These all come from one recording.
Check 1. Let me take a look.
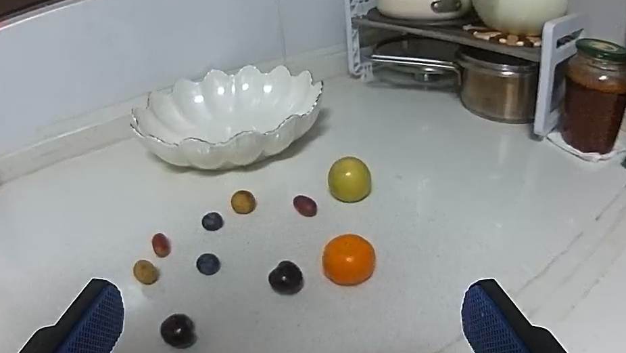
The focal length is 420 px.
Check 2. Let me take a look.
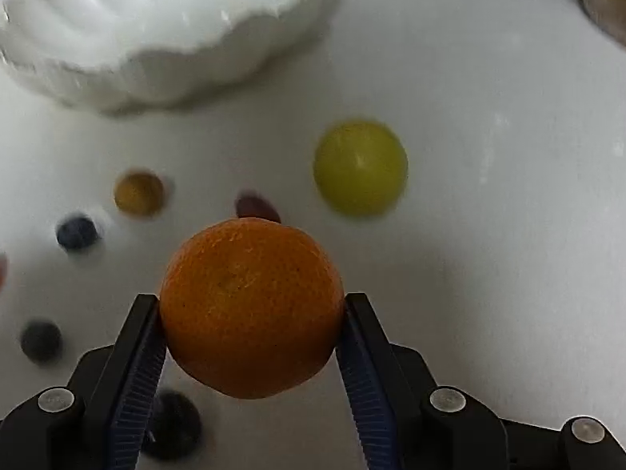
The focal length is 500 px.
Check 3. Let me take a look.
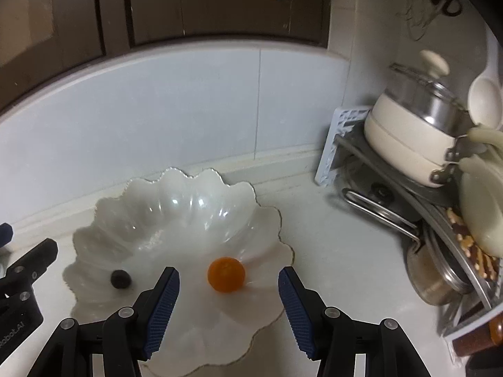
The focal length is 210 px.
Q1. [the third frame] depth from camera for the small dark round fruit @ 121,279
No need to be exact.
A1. 25 centimetres

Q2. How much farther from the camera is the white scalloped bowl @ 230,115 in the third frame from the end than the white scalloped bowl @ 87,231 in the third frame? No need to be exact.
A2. 43 centimetres

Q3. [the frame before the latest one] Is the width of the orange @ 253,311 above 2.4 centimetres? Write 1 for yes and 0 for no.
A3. 1

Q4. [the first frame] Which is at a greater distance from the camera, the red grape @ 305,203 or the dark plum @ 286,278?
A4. the red grape

